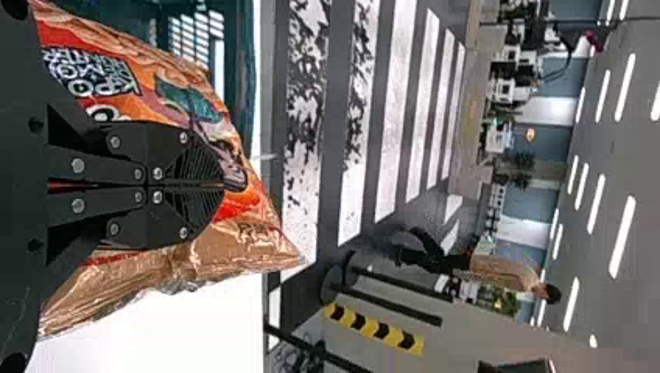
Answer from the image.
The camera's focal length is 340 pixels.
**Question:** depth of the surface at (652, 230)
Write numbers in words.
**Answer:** Four hundred six centimetres.

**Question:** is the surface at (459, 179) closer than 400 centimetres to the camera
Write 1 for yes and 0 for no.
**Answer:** 0

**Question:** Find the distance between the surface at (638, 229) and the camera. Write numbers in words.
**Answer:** Four hundred fifty-one centimetres.

